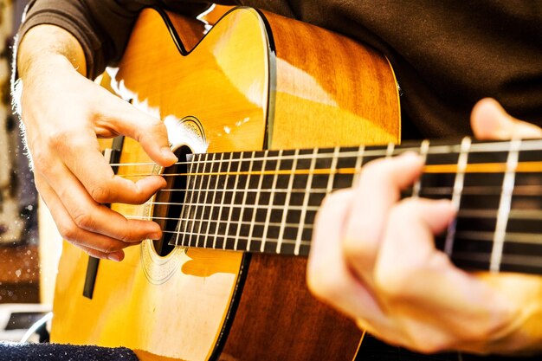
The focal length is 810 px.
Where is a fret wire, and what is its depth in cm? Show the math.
Pixel: (505, 205)
Edge pixels: (493, 271), (515, 139)
Size in pixels = √((515 - 493)² + (271 - 139)²) = 134 px
Physical size ≈ 5.8 cm
Depth = focal length × physical size / size in pixels = 810 × 5.8 / 134 = 35.1 cm
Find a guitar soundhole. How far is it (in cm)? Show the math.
Pixel: (170, 202)
Edge pixels: (161, 255), (182, 146)
Size in pixels = √((182 - 161)² + (255 - 146)²) = 111 px
Physical size ≈ 7.4 cm
Depth = focal length × physical size / size in pixels = 810 × 7.4 / 111 = 54.0 cm
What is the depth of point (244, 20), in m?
0.530
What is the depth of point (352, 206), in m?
0.367
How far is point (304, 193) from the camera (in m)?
0.416
